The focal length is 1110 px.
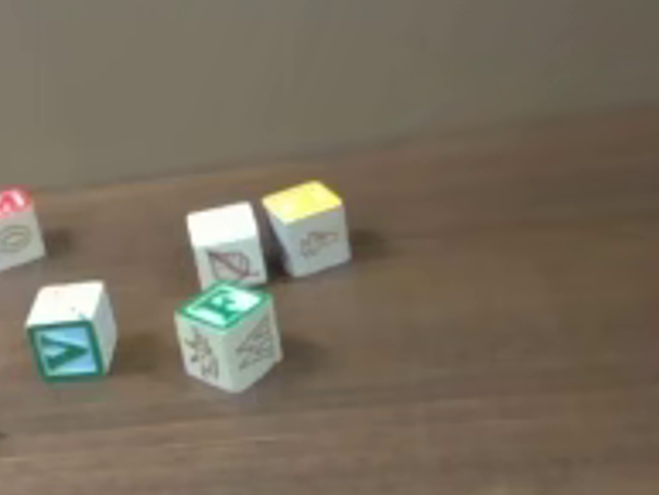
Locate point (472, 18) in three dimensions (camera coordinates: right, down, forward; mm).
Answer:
(74, -122, 601)

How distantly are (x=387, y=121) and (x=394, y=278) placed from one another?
15.2 centimetres

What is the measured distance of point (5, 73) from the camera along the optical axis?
0.600 m

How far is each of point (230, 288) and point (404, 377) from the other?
0.077 meters

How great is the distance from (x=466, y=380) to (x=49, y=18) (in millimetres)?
309

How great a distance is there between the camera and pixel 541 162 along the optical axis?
584mm

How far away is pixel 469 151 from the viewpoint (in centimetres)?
60.8

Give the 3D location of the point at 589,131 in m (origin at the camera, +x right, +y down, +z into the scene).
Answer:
(0.134, -0.062, 0.610)

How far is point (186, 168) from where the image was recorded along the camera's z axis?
636 millimetres

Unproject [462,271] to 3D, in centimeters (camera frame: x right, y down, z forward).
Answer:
(5.6, 1.0, 49.8)

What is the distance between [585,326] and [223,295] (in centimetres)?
14.2

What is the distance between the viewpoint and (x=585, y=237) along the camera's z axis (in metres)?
0.512

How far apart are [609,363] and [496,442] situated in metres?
0.061

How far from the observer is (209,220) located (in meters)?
0.510

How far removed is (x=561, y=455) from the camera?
38.9 centimetres

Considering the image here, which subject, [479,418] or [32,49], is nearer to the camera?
[479,418]

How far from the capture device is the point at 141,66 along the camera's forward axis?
1.978 ft

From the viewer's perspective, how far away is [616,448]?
388mm

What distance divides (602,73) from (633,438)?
0.282 m

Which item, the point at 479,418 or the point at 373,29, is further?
the point at 373,29

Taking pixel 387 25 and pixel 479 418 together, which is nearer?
pixel 479 418
